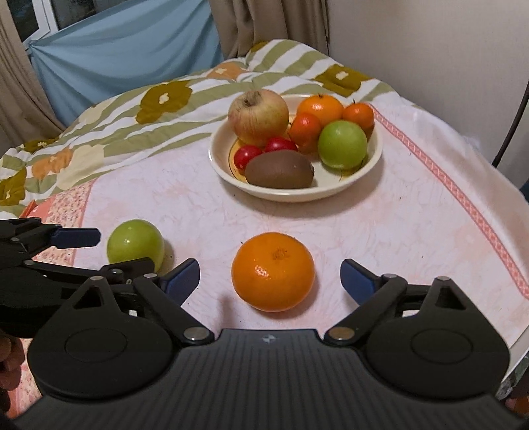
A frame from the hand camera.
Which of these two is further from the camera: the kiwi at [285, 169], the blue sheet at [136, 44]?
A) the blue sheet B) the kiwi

A

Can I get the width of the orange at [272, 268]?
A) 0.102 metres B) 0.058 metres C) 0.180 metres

B

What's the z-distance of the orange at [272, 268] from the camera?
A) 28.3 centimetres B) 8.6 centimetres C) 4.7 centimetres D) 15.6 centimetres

D

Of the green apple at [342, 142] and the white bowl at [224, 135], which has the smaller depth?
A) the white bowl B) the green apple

B

